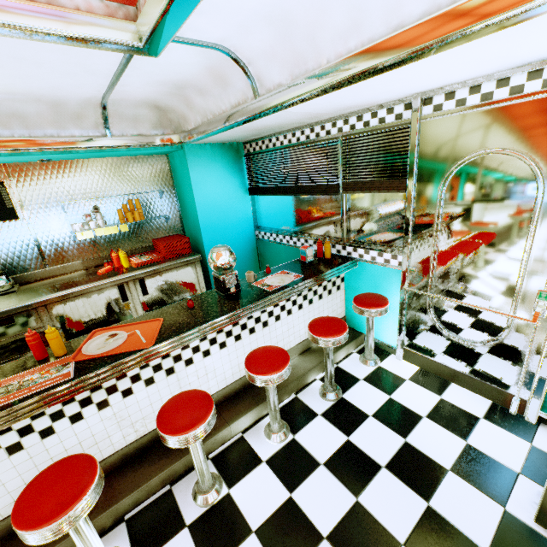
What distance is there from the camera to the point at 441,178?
7.73ft

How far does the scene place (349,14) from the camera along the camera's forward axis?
1.44m

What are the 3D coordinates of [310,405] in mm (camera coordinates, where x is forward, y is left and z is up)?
(2742, -373, -1324)

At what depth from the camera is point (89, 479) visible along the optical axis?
1439mm

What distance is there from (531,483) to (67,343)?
354cm

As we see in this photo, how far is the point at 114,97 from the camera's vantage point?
284 cm

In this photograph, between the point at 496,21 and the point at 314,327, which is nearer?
the point at 496,21

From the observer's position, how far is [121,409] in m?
2.11

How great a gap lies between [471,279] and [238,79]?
2641 millimetres

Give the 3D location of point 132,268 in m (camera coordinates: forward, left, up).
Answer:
(3.85, 1.99, 0.07)

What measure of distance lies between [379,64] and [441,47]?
0.28 metres

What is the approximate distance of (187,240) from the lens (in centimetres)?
423

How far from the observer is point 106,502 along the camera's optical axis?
195 cm

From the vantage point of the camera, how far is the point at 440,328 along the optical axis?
9.00 ft

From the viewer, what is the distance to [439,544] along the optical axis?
1670 mm

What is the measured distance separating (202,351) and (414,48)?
2477mm

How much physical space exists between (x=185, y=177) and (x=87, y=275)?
6.44 ft

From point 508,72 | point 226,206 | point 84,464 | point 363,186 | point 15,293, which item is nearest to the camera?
point 84,464

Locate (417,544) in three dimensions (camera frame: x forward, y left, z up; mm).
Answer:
(1685, -887, -1666)

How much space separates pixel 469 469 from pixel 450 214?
2023 mm

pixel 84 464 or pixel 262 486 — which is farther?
pixel 262 486

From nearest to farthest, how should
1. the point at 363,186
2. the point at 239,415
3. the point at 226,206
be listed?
the point at 239,415 < the point at 363,186 < the point at 226,206

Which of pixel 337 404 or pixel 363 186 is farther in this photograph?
pixel 363 186
